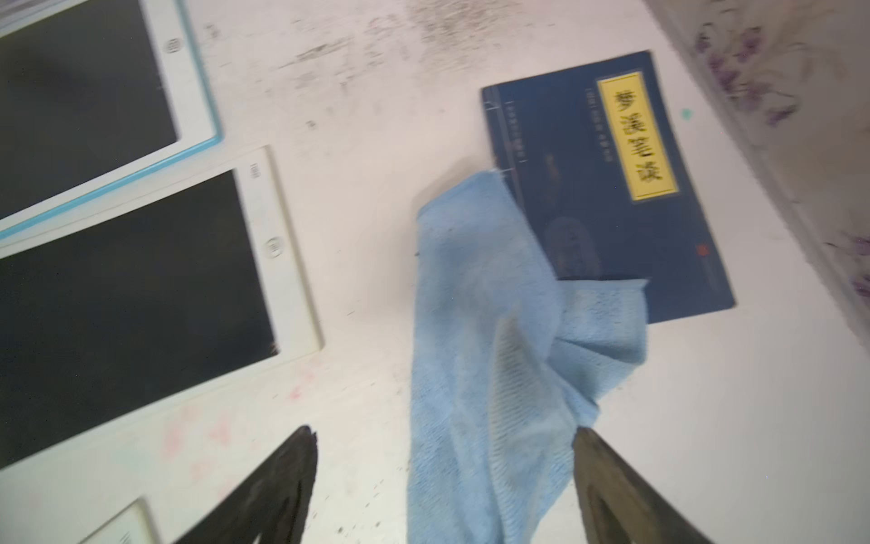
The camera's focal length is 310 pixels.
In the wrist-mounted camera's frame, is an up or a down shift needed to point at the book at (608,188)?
up
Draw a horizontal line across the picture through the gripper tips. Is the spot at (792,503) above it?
no
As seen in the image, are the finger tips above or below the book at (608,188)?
below
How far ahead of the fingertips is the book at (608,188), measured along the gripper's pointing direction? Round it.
16cm
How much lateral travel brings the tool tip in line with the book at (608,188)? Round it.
right 12cm
